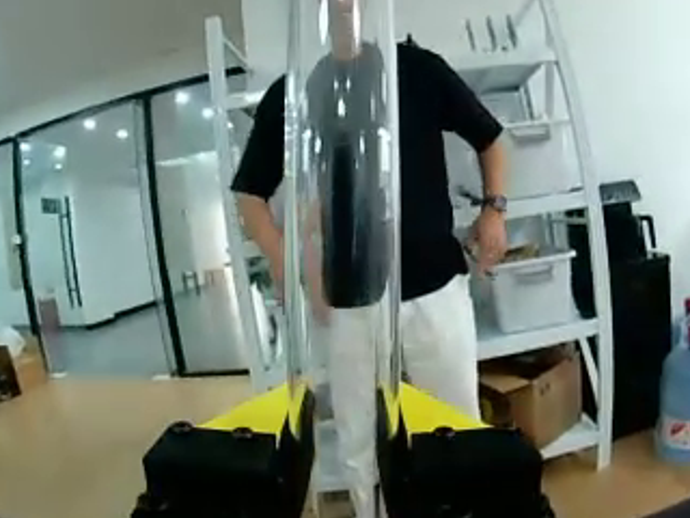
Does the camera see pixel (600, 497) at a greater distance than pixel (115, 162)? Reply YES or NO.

NO

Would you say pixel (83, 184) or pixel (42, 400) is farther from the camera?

pixel (83, 184)

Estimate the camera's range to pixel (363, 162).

0.3 feet

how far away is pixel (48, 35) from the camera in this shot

8.2 feet

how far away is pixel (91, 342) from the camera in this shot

12.6 feet

